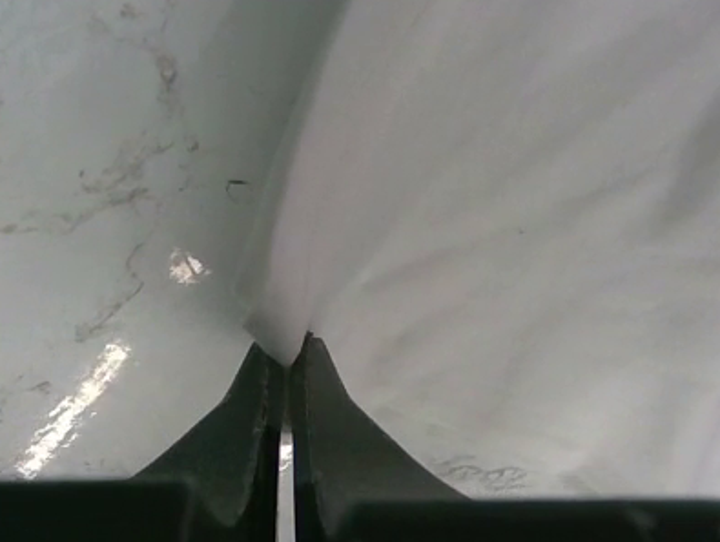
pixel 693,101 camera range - 14.2 centimeters
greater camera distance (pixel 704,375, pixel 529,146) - Pixel 704,375
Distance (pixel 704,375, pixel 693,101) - 8.0 centimeters
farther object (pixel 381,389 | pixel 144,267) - Pixel 381,389
